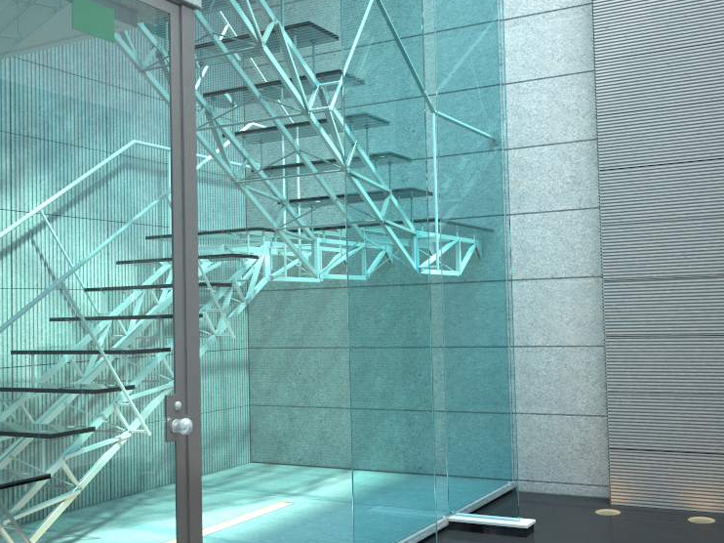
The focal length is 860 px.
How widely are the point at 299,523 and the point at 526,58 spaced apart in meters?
3.25

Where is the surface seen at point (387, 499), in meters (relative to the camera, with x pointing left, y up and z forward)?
(-0.11, -0.92, 3.50)

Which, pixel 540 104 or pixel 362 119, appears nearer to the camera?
pixel 362 119

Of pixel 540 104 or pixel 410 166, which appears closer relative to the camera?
pixel 410 166

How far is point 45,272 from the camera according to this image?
2303 millimetres

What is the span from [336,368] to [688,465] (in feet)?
7.22

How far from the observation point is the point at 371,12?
3604 millimetres

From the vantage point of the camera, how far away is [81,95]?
8.00ft

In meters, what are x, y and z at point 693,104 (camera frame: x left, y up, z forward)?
(-1.78, 0.89, 4.57)

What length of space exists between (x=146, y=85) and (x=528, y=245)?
3064 millimetres

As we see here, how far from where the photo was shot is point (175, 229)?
8.97 feet

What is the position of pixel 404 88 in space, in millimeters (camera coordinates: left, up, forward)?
(-174, 744, 3516)

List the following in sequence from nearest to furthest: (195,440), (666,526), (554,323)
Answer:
(195,440) < (666,526) < (554,323)

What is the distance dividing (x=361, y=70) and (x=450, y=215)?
1079 mm

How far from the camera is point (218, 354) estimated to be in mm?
2885

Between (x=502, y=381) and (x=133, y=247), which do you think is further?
(x=502, y=381)

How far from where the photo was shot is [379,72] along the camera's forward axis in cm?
358

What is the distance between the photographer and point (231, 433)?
9.60 ft

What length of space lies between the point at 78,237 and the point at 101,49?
553mm

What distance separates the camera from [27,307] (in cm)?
225

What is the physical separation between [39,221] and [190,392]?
747 mm

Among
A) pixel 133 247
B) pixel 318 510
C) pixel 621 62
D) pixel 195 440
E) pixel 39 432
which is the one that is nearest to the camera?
pixel 39 432

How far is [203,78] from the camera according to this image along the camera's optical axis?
9.46 feet
